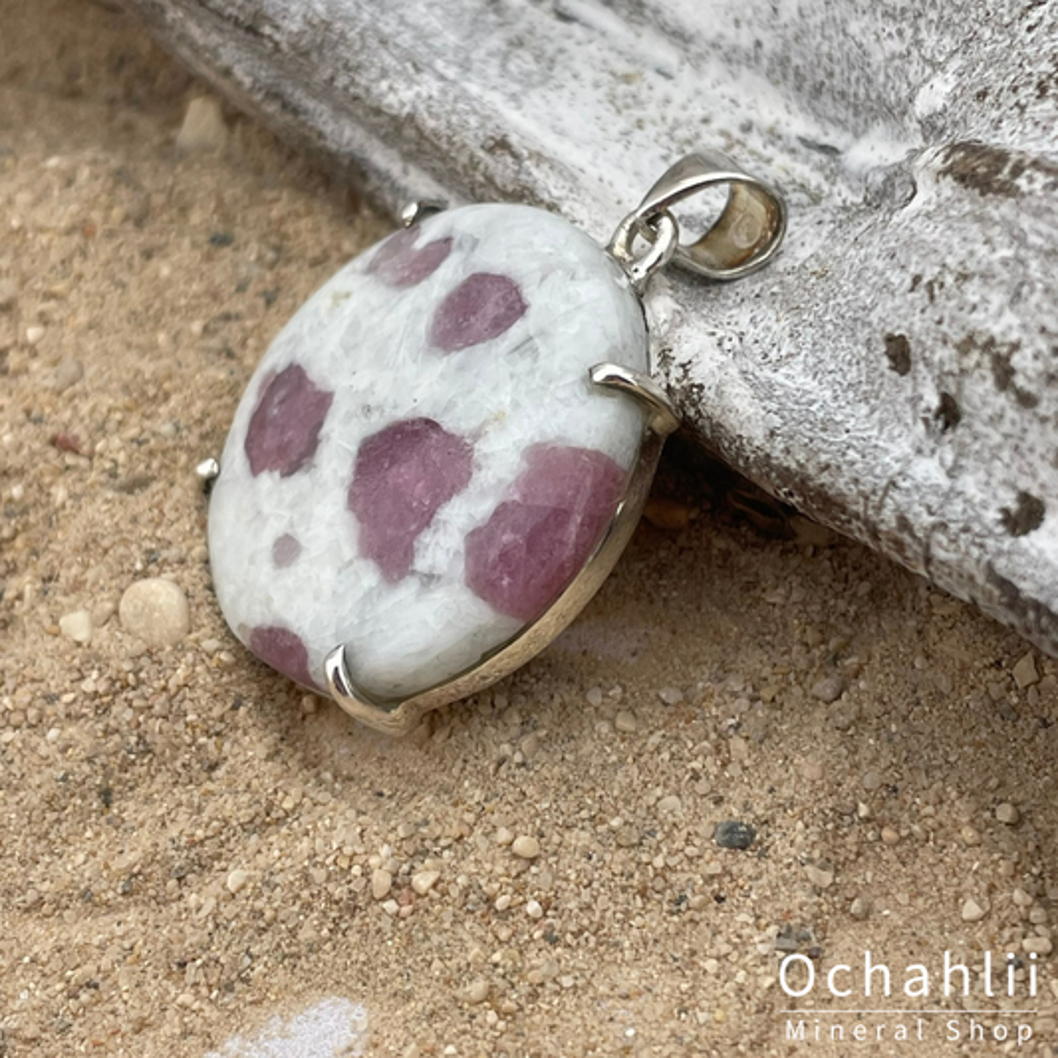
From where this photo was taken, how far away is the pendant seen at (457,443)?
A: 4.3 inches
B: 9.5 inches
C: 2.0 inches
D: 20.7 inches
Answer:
A
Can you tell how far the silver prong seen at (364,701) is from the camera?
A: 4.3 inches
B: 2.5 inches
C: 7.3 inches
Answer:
A
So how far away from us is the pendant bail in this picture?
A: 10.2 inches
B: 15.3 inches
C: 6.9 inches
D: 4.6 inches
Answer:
D
